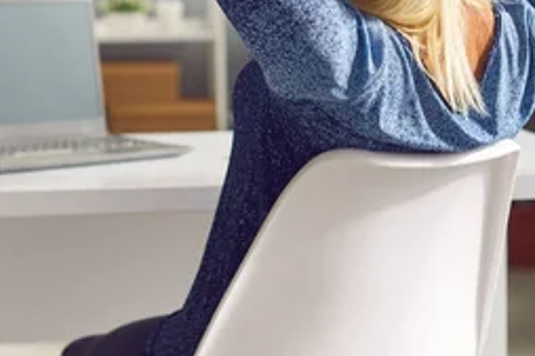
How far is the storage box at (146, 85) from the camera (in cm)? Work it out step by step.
Opposite edges: (102, 85), (181, 85)
Actual size ≈ 25.8 cm
Size in pixels = 181 − 102 = 79 px
Focal length ≈ 1710 px
Depth = focal length × actual size / size in pixels = 1710 × 25.8 / 79 = 558.5 cm
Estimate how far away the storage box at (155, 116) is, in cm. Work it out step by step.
Opposite edges: (108, 117), (216, 113)
Actual size ≈ 35.3 cm
Size in pixels = √((216 − 108)² + (117 − 113)²) = 108 px
Depth = focal length × actual size / size in pixels = 1710 × 35.3 / 108 = 558.9 cm
